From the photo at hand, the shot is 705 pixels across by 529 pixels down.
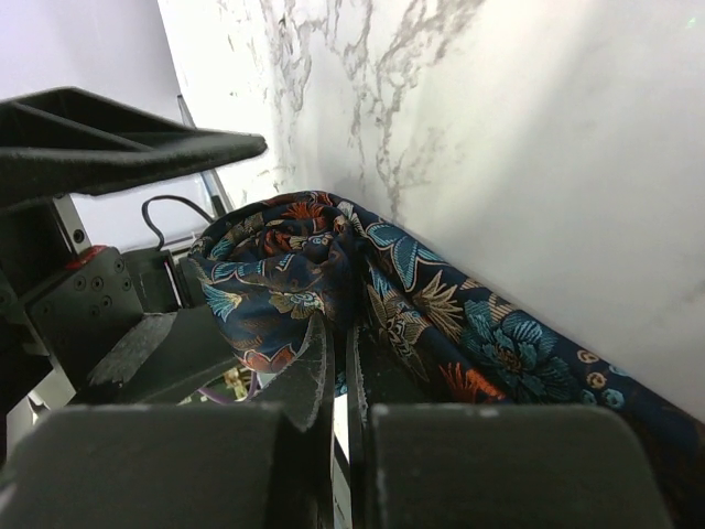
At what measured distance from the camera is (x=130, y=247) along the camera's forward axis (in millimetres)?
803

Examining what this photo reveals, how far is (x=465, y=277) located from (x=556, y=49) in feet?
0.164

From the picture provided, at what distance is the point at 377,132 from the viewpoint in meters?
0.116

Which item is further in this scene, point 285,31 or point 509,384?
point 285,31

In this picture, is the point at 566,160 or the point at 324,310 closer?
the point at 566,160

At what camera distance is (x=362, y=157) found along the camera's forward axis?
5.09 inches

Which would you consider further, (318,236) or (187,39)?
(187,39)

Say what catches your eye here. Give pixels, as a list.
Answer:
- tie [286,276]

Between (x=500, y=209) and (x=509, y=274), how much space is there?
1.3 centimetres

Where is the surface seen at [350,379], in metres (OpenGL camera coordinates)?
(0.000, -0.024, -0.092)

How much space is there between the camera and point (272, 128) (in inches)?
8.31

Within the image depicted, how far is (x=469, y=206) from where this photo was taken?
9.0 cm

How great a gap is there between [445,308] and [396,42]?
0.061 meters

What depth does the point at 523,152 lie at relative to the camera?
7.2cm

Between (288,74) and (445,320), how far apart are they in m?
0.118

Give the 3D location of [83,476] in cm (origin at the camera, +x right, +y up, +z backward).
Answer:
(-1.9, -1.5, -3.1)

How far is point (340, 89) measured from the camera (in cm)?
12.8

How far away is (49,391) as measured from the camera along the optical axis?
0.552 feet
